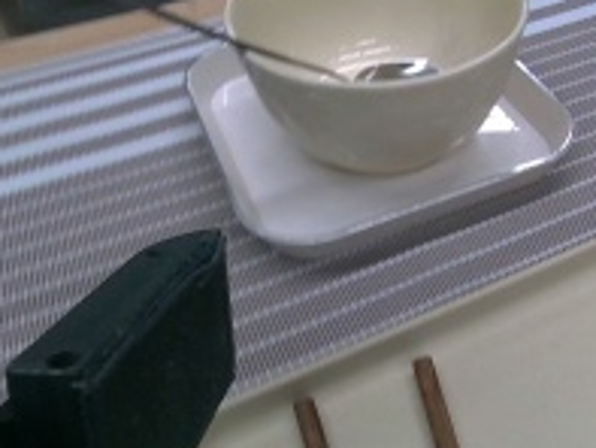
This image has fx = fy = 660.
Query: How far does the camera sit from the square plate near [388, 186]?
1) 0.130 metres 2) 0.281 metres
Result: 2
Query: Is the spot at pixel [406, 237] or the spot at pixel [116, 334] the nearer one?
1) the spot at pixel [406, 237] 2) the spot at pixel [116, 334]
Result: 2
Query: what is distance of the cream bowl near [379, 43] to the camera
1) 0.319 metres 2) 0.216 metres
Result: 1
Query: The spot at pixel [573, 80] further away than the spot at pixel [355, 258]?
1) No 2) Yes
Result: 2
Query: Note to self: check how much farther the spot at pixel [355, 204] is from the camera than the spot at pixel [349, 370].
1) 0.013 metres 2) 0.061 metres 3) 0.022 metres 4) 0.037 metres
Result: 2
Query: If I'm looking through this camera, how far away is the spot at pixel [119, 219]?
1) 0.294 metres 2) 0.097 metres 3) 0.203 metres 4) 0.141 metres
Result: 1
